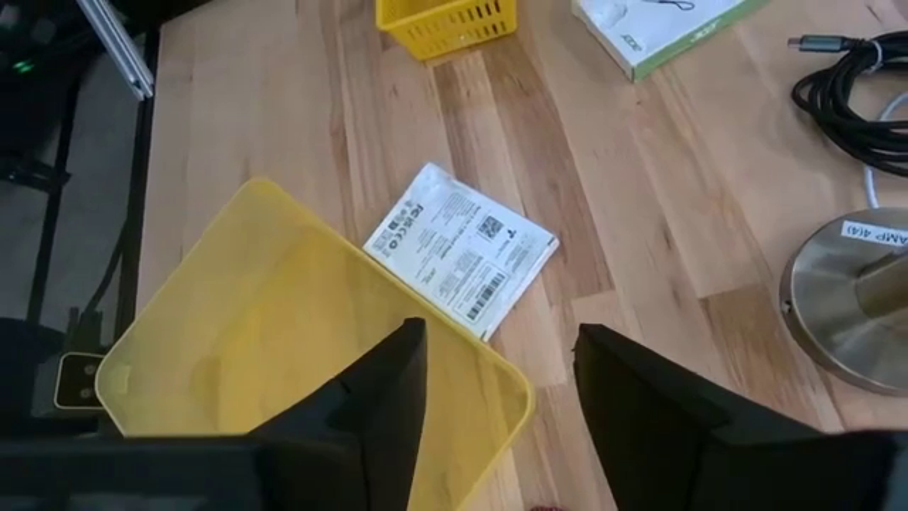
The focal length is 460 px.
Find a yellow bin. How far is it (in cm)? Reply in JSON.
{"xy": [285, 354], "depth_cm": 35.6}
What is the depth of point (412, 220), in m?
0.341
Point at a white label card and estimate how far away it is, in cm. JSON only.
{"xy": [460, 256], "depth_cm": 32.0}
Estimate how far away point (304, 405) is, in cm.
6.5
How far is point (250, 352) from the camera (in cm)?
36.5
